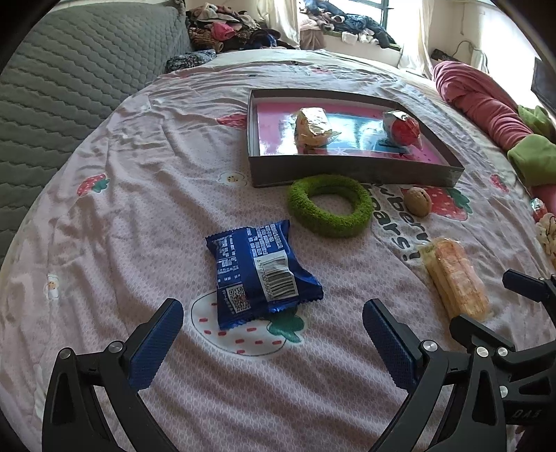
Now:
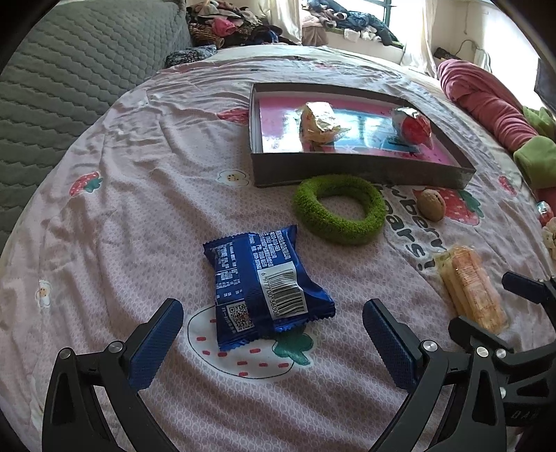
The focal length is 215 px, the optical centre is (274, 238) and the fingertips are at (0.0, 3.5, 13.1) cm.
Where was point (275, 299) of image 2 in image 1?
[269, 282]
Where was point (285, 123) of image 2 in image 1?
[282, 127]
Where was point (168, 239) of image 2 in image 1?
[173, 234]
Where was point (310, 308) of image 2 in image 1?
[300, 291]
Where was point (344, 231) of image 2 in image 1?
[332, 224]
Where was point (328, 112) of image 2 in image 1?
[321, 117]
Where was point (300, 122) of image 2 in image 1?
[294, 127]
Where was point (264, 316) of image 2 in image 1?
[260, 299]
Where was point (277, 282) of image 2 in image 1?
[271, 268]
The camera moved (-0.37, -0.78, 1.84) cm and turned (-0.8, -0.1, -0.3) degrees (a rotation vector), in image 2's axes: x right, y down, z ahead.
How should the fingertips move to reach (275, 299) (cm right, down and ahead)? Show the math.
In image 1: (269, 282)
Lens distortion: small
Without the rotation = (269, 282) rotated by (0.8, 0.1, 0.3) degrees = (269, 279)
Parallax in y = 279 - 299 = -20 px
Pixels from centre = 279 - 238 = 41 px
Depth = (focal length × move down - pixels from centre × move ahead) / parallax = (215 × (-0.78) - 41 × 1.84) / (-20) = (-167.7 - 75.44) / (-20) = -243.14 / (-20) = 12.2 cm
Right of the camera = (x - centre x) × depth / focal length = (275 - 274) × 12.2 / 215 = 0.1 cm
Down from the camera = (y - centre y) × depth / focal length = (299 - 238) × 12.2 / 215 = 3.5 cm
Offset = (right, down, depth) - fingertips = (0.1, 3.5, 12.2) - (0.0, 3.5, 13.1) = (0.1, 0.0, -0.9) cm
Between the fingers? yes
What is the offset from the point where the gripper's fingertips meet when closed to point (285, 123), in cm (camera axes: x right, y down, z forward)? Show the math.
In image 1: (282, 127)
Lens distortion: too large to triangulate
Depth by eye ≈ 26.1 cm
Right of the camera ≈ 1.5 cm
Down from the camera ≈ -15.6 cm
Offset = (right, down, depth) - fingertips = (1.5, -15.6, 26.1) - (0.0, 3.5, 13.1) = (1.5, -19.1, 13.0) cm
Between the fingers? no
